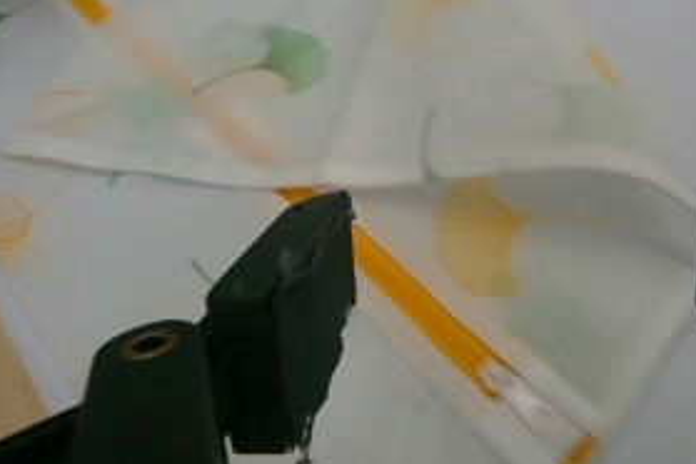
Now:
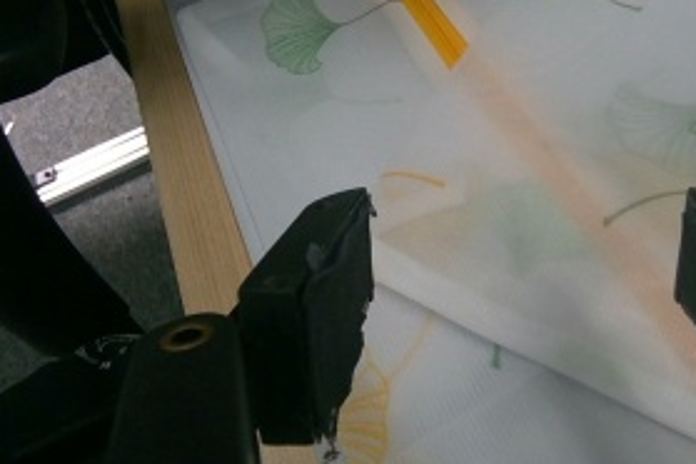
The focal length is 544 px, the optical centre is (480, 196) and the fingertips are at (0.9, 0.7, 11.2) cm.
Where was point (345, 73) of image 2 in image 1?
[11, 46]
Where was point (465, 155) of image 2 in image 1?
[102, 75]
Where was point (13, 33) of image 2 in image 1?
out of view
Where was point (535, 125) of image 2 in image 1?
[155, 51]
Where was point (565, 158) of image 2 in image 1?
[173, 65]
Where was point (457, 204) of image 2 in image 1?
[93, 102]
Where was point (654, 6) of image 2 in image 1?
out of view
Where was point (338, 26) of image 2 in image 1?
[4, 16]
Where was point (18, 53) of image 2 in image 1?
out of view
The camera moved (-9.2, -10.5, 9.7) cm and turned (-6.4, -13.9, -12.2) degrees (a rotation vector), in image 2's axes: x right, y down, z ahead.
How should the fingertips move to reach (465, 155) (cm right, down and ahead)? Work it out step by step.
Same point in image 1: (102, 75)
Lens distortion: small
With the camera's turn undone = (102, 75) rotated by (6.4, 13.9, 12.2) degrees = (298, -30)
Disparity in y = -30 − 155 = -185 px
Pixels from centre = -30 − 196 = -226 px
Depth = (focal length × move down − pixels from centre × move ahead) ÷ disparity = (544 × (-10.5) − (-226) × 9.7) ÷ (-185) = (-5712 − (-2192.2)) ÷ (-185) = -3519.8 ÷ (-185) = 19.0 cm
Right of the camera = (x − centre x) × depth ÷ focal length = (465 − 480) × 19.0 ÷ 544 = -0.5 cm
Down from the camera = (y − centre y) × depth ÷ focal length = (155 − 196) × 19.0 ÷ 544 = -1.4 cm
From the fingertips = (right, down, depth) − fingertips = (-0.5, -1.4, 19.0) − (0.9, 0.7, 11.2) = (-1.4, -2.1, 7.8) cm
Is that point where the fingertips would close? no
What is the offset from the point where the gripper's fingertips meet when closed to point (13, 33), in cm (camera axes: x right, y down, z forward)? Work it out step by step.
Same point in image 1: out of view, so can't triangulate
Depth ≈ 22.4 cm
Right of the camera ≈ -19.4 cm
Down from the camera ≈ -6.8 cm
From the fingertips = (right, down, depth) − fingertips = (-19.4, -6.8, 22.4) − (0.9, 0.7, 11.2) = (-20.3, -7.5, 11.2) cm
Is that point where the fingertips would close? no
